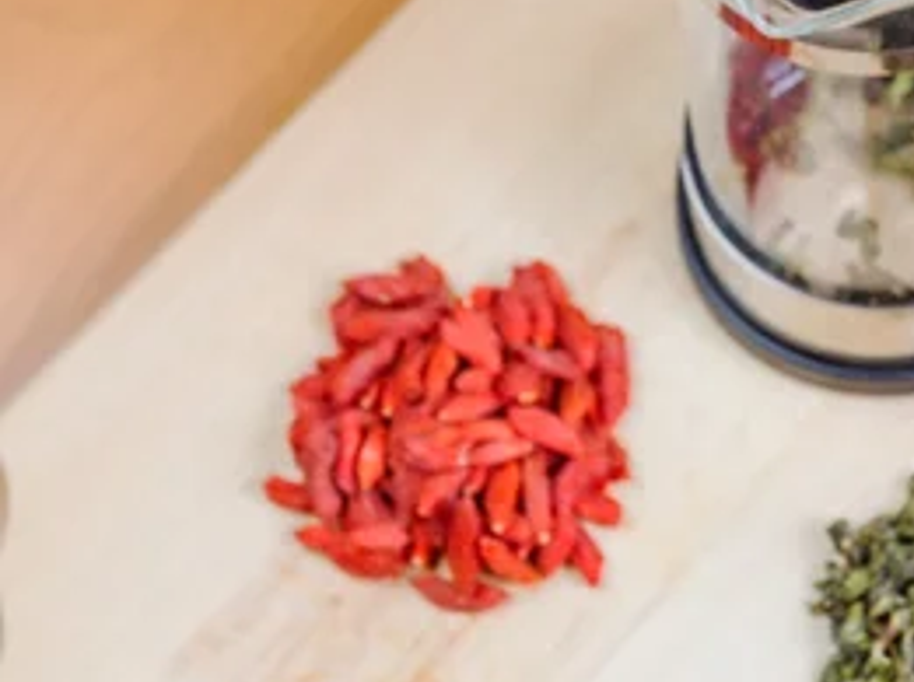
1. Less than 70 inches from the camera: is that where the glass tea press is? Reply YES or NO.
YES
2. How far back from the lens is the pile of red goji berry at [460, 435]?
32.8 inches
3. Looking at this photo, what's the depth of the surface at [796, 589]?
32.8 inches
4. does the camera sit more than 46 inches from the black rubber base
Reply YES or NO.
NO
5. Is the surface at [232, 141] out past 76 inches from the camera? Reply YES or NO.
NO
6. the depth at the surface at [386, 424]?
33.0 inches
